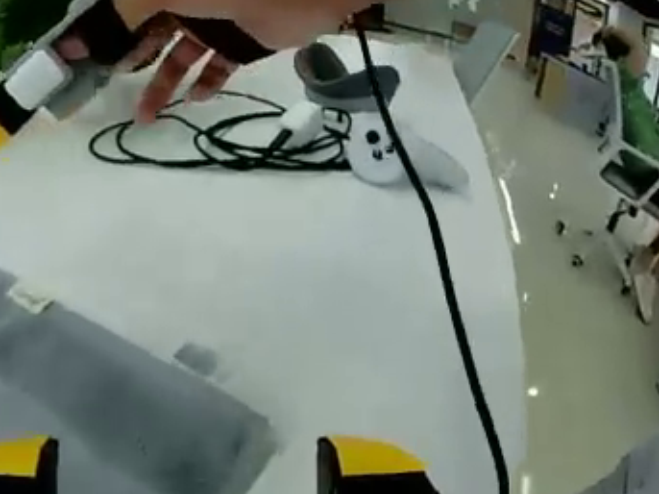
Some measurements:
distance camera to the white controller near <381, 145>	40.6 cm
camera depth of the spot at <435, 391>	22.7 cm
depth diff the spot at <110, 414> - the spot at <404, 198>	-22.9 cm
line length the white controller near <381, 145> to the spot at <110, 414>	34.1 cm
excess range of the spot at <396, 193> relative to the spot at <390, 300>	12.7 cm
